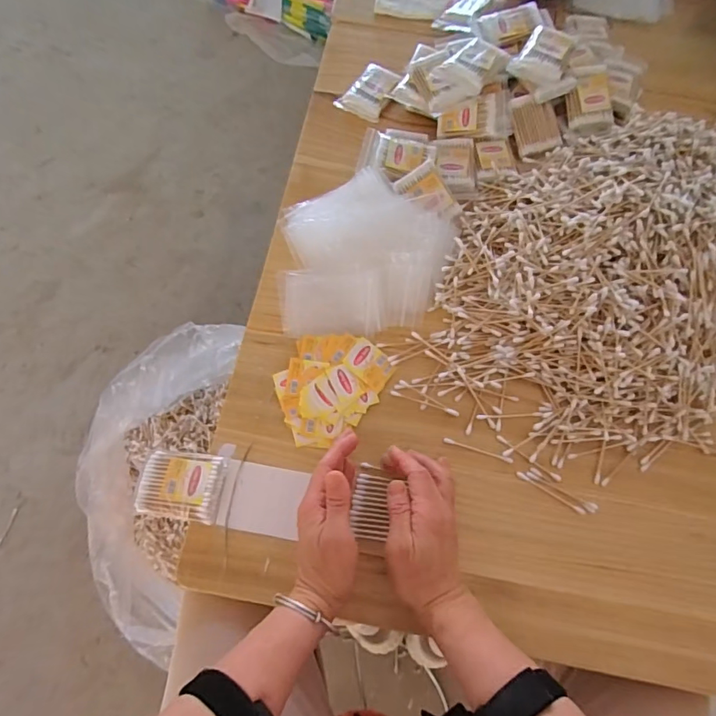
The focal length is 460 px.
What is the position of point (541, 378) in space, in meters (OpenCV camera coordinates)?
(0.194, 0.022, 0.488)

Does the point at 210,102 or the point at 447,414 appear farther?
the point at 210,102

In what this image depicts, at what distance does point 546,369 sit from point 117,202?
1.216m

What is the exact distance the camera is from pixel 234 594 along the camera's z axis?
41.5 centimetres

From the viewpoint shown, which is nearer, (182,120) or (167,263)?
(167,263)

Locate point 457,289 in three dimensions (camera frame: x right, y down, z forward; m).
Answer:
(0.111, -0.077, 0.516)

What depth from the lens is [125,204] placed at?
4.057 ft

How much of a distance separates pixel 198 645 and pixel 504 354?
0.401m

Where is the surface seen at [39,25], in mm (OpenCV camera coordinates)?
(-1055, -1101, 1528)

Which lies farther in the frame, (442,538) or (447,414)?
(447,414)

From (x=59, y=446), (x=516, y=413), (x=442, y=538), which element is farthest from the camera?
(x=59, y=446)

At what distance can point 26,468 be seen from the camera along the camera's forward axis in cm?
97.8

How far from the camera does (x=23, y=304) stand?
1.138m

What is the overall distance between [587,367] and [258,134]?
1.162 metres

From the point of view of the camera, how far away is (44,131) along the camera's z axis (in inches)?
54.75

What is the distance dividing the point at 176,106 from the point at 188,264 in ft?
1.886

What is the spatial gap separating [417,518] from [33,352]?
42.82 inches

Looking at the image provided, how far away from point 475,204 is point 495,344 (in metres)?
0.184

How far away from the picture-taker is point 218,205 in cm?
120.4

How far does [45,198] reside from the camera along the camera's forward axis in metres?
1.278

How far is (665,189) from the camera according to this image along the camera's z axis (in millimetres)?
490

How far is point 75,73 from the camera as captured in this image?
1.452m

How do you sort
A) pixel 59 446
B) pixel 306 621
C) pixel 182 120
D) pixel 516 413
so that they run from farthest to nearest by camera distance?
1. pixel 182 120
2. pixel 59 446
3. pixel 516 413
4. pixel 306 621
